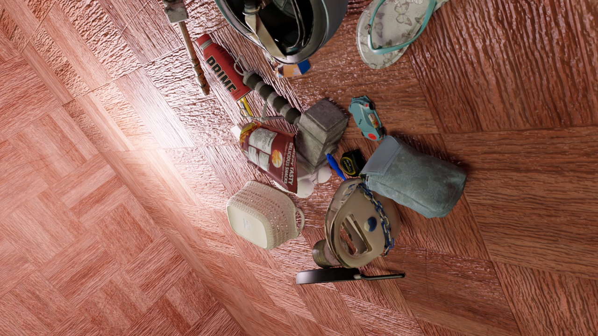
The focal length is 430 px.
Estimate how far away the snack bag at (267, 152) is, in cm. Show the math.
Endpoints: (243, 126), (295, 193)
True size ≈ 20.2 cm
Size in the image = √((295 - 243)² + (193 - 126)²) = 85 px
Distance = focal length · true size / size in the image = 430 · 20.2 / 85 = 102.2 cm
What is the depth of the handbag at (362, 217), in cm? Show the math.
Endpoints: (358, 178), (358, 267)
True size ≈ 20.4 cm
Size in the image = 267 - 178 = 89 px
Distance = focal length · true size / size in the image = 430 · 20.4 / 89 = 98.6 cm
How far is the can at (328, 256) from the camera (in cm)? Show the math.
Endpoints: (312, 250), (349, 250)
True size ≈ 11.3 cm
Size in the image = 349 - 312 = 37 px
Distance = focal length · true size / size in the image = 430 · 11.3 / 37 = 131.3 cm
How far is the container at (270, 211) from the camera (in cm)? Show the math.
Endpoints: (231, 196), (298, 236)
True size ≈ 25.2 cm
Size in the image = √((298 - 231)² + (236 - 196)²) = 78 px
Distance = focal length · true size / size in the image = 430 · 25.2 / 78 = 138.9 cm
